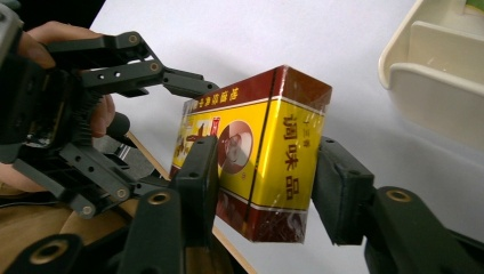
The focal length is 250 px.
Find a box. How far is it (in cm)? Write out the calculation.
Pixel: (263, 113)
Edges: (233, 228), (261, 73)
Apparent span = sqrt((261 - 233)**2 + (228 - 73)**2) = 158 px
Physical span ~ 6.1 cm
Depth = focal length * physical span / apparent span = 250 * 6.1 / 158 = 9.7 cm
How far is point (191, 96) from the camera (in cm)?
16.5
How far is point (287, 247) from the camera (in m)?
0.20
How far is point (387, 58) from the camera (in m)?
0.14
